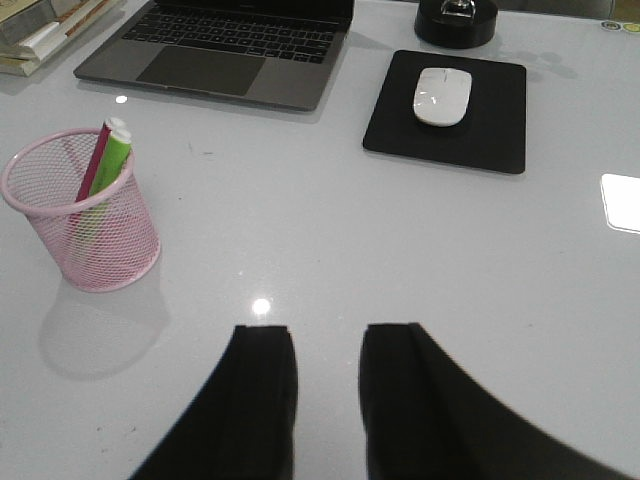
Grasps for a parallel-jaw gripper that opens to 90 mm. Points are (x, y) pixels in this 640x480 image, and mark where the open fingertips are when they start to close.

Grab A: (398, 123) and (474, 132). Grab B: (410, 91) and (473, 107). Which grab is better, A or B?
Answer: B

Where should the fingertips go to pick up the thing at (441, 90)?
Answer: [[405, 98], [476, 108]]

